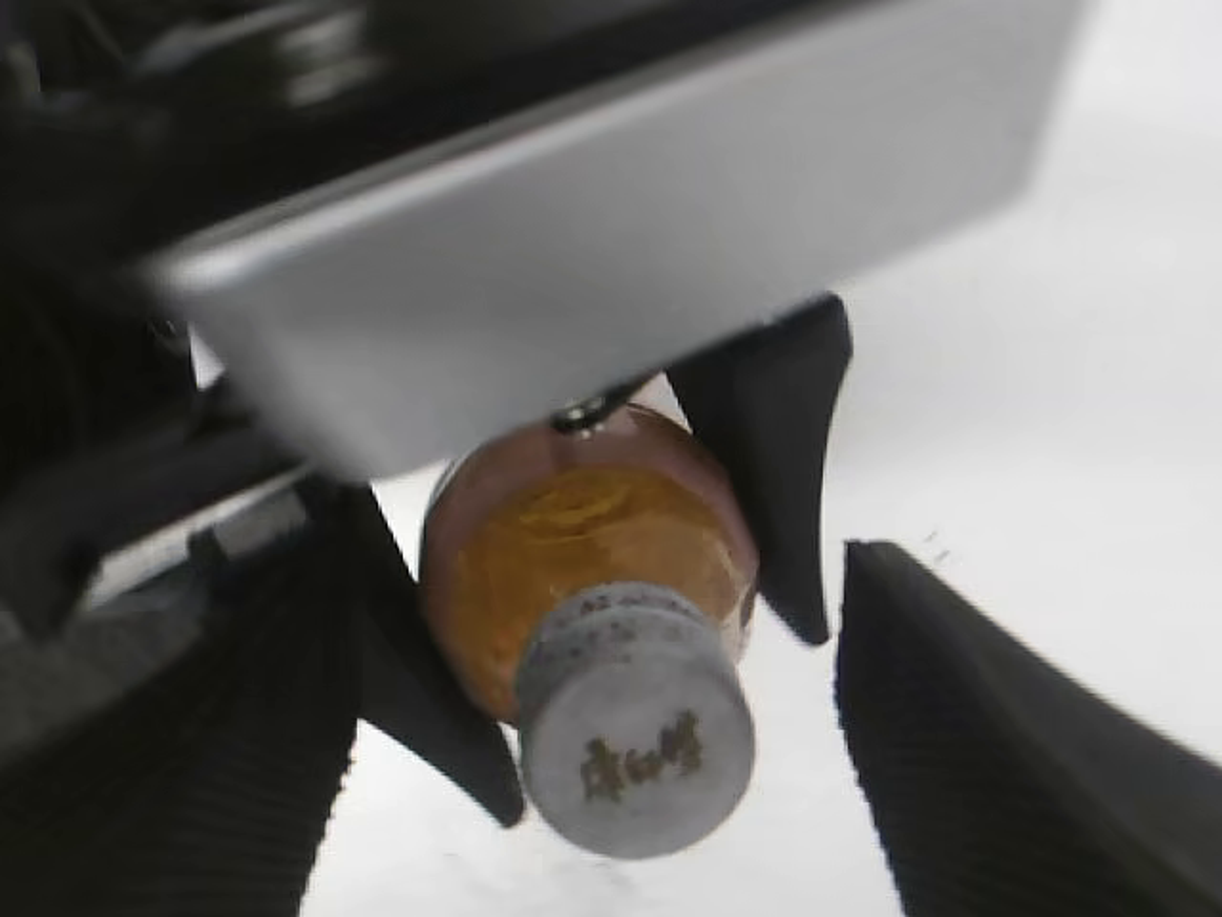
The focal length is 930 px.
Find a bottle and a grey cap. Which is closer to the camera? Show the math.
Bottle: pixel (592, 562), depth ~ 14.0 cm
Grey cap: pixel (634, 721), depth ~ 11.4 cm
Comparison: 11.4 < 14.0
Closer to the camera: grey cap
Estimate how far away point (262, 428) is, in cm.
13.1
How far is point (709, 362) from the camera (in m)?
0.155
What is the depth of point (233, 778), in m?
0.082
